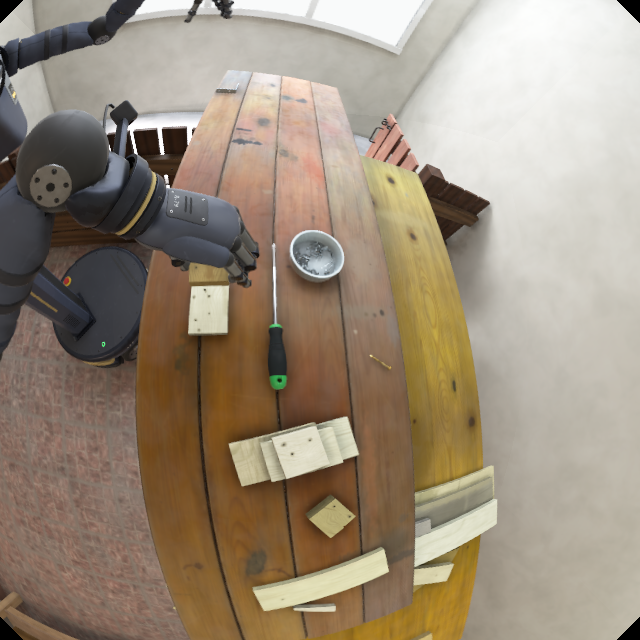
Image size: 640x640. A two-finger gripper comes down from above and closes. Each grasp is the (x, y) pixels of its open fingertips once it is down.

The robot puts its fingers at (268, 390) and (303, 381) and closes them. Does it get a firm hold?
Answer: No

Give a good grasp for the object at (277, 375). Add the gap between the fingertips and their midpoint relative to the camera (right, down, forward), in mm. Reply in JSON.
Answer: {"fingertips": [[257, 342], [292, 336]], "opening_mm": 53, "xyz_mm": [-67, 29, 386]}

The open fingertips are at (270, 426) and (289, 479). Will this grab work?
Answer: Yes

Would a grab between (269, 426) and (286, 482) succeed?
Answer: Yes

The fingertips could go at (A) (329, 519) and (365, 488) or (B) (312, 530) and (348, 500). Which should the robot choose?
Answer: B

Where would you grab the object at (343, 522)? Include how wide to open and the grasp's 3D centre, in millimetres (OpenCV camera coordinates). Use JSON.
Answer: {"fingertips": [[311, 529], [345, 498]], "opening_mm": 73, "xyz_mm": [13, 295, 324]}

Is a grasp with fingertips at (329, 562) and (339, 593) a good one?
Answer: Yes

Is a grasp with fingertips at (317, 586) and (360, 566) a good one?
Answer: No

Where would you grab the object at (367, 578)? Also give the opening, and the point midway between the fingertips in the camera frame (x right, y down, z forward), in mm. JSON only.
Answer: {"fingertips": [[318, 564], [327, 598]], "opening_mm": 89, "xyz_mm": [5, 430, 278]}

